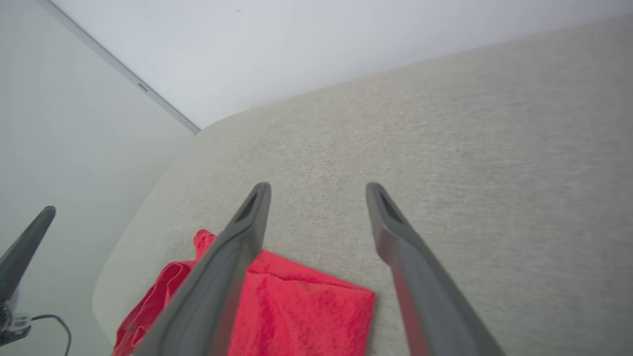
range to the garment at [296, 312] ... 0.185 m
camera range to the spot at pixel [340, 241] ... 0.222 m
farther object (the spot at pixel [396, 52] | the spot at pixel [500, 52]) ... the spot at pixel [396, 52]
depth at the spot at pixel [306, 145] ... 0.341 m
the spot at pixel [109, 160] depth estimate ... 0.846 m
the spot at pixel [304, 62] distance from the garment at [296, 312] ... 0.563 m
